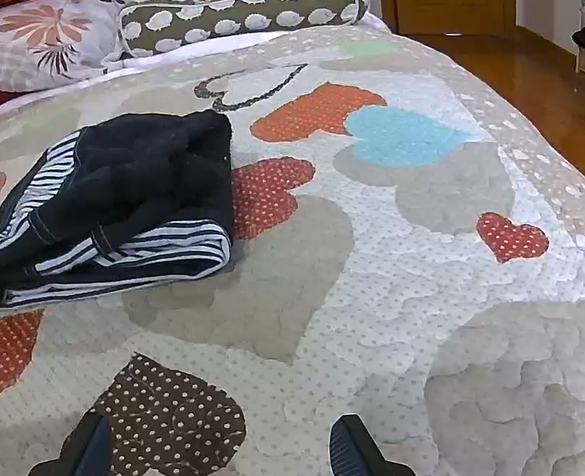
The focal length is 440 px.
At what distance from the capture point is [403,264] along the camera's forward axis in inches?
8.78

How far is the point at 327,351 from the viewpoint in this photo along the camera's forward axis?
18.4 cm

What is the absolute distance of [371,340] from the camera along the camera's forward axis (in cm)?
18.6

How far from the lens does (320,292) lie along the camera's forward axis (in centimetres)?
21.1

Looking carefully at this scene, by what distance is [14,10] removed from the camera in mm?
660

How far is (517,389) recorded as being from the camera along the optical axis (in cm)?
15.9

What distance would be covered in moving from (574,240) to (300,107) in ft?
0.814

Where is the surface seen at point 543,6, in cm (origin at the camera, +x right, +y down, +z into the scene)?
(165.8, -152.8, 222.9)

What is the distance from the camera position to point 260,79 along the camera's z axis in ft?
1.493

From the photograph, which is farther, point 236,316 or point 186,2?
point 186,2

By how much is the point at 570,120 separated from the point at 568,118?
0.060ft

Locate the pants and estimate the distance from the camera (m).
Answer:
[112,220], 0.222 m

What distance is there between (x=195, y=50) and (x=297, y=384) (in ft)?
2.013

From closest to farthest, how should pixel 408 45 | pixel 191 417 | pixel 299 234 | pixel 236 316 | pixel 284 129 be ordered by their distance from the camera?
pixel 191 417 < pixel 236 316 < pixel 299 234 < pixel 284 129 < pixel 408 45

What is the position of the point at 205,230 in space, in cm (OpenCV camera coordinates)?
(-4.5, -0.4, 22.8)

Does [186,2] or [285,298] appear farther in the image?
[186,2]

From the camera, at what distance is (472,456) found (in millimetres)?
139

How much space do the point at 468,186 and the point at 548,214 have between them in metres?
0.056
